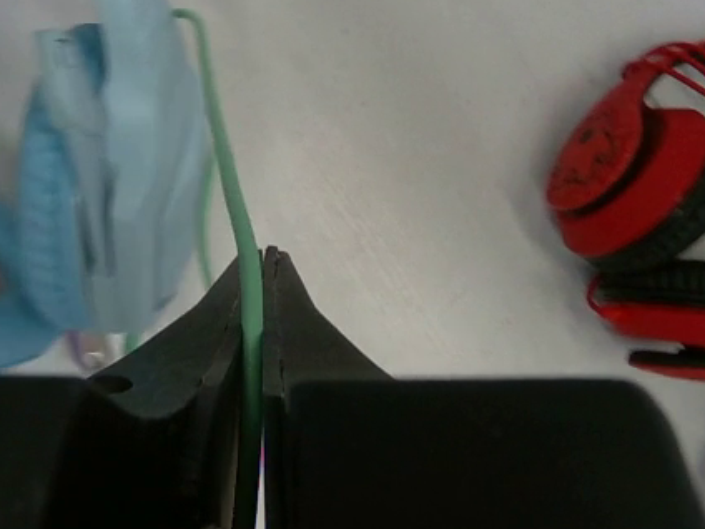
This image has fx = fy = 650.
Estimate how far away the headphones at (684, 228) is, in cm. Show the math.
Physical span ≈ 16.0 cm
Endpoints: (684, 44), (684, 376)
Span in the image = 376 - 44 = 332 px
Distance = focal length × physical span / span in the image = 650 × 16.0 / 332 = 31.3 cm
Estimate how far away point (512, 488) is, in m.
0.031
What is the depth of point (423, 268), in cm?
35.4
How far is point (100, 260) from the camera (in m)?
0.217
